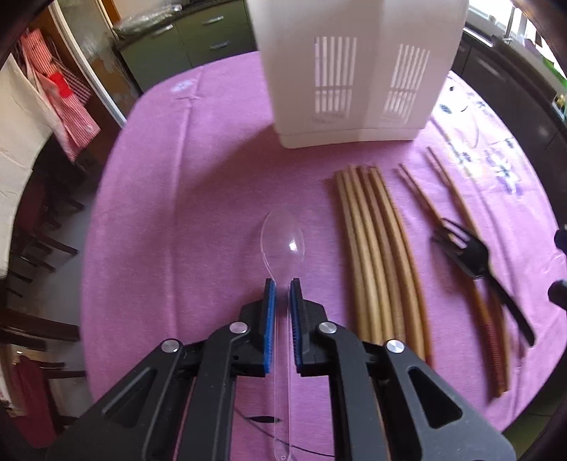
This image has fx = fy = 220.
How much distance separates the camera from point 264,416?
107 millimetres
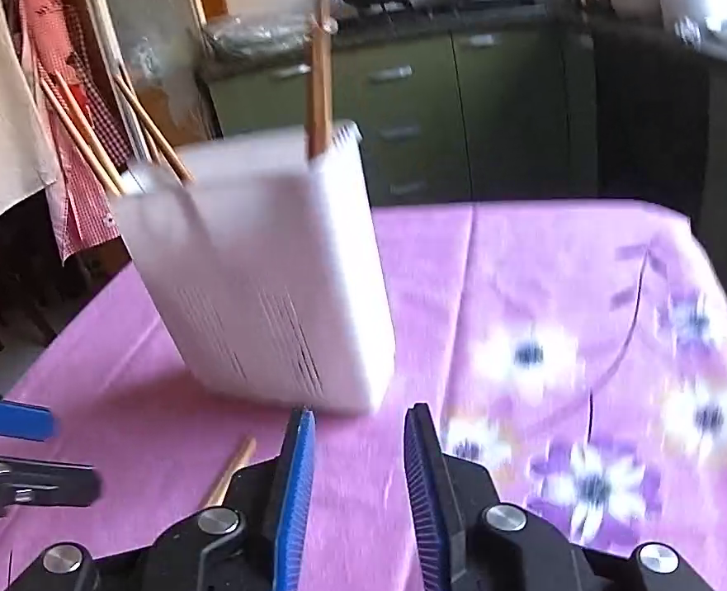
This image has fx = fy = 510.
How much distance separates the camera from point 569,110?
1637 millimetres
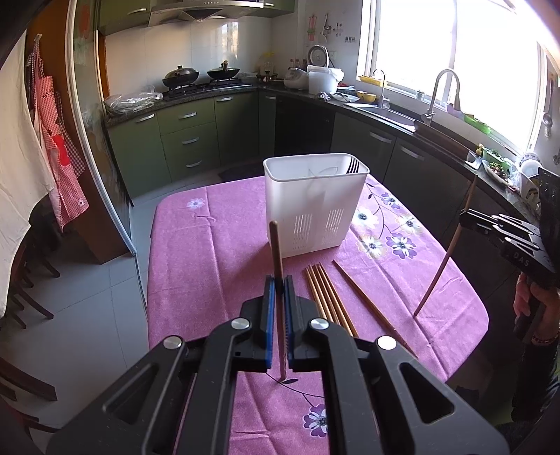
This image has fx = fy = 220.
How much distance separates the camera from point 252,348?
70 millimetres
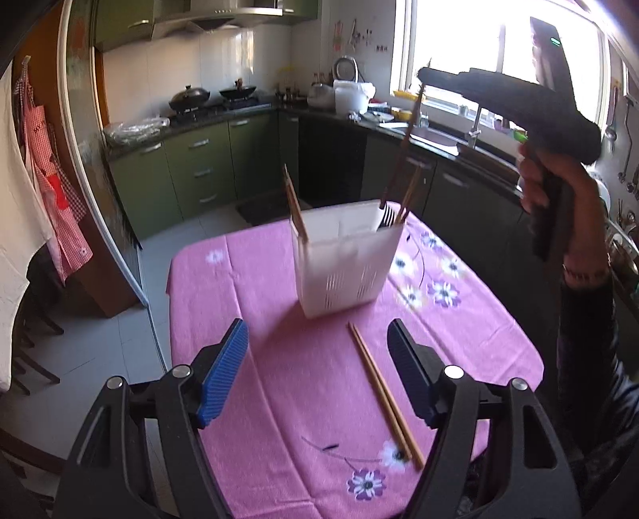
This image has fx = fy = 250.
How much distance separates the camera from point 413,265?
473 millimetres
